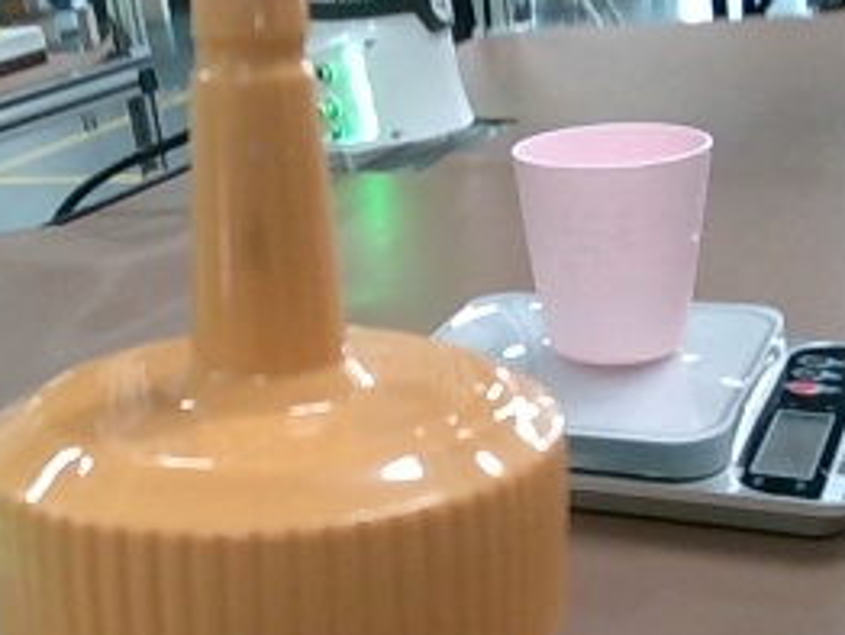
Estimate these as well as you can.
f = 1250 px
Left/right direction to push the pink cup to the scale at [765, 433]: right.
The vertical direction in the picture that takes the pink cup to the scale at [765, 433] is down.
